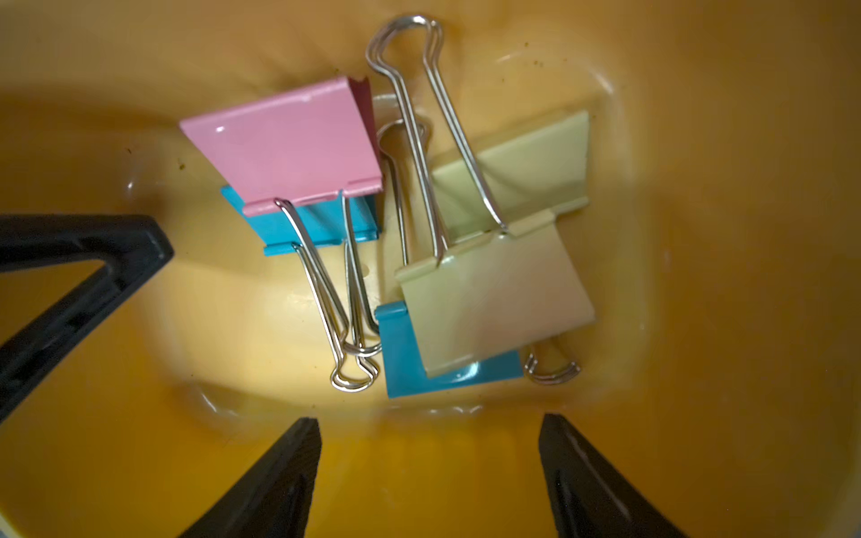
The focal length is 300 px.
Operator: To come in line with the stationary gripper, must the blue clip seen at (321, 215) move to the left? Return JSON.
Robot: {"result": false}
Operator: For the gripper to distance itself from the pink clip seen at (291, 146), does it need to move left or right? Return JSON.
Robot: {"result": "right"}
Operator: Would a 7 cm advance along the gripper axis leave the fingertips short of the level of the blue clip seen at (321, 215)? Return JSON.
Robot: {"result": false}
